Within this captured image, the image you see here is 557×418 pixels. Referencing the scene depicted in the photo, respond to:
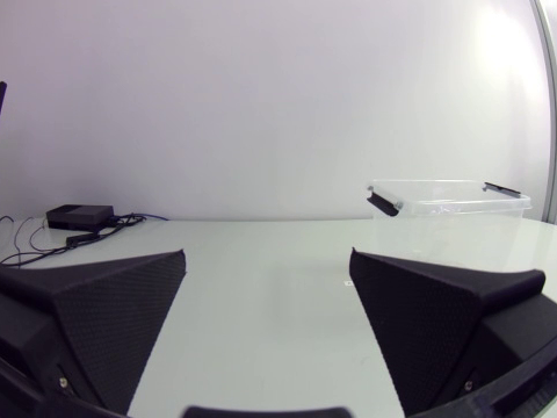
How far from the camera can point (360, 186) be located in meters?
0.799

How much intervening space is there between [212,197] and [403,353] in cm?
76.8

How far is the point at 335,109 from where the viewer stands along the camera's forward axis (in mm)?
729

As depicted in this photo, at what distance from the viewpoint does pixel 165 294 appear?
8.4 centimetres

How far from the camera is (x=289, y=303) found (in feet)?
1.312

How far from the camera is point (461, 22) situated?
63.4 centimetres

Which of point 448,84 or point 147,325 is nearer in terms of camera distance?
point 147,325

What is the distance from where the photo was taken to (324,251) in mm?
590

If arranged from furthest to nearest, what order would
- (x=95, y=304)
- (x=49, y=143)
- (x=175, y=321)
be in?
1. (x=49, y=143)
2. (x=175, y=321)
3. (x=95, y=304)

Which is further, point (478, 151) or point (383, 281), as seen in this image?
point (478, 151)

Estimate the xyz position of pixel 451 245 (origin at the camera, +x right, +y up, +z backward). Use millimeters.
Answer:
(248, -57, -316)

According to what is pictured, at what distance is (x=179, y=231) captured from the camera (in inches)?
27.79

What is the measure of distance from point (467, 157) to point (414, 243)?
0.731 metres

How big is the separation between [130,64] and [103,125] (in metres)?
0.224

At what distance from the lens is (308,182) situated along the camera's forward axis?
0.789 meters

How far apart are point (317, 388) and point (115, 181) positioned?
2.755ft

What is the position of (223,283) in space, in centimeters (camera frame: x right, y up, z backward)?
(-9.8, -13.6, -45.3)
